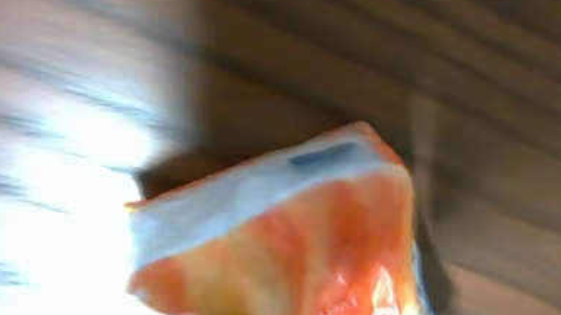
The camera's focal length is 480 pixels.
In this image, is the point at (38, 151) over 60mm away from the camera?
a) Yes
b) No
a
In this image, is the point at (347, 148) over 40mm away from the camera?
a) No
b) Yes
b
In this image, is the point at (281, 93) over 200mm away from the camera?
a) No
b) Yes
a
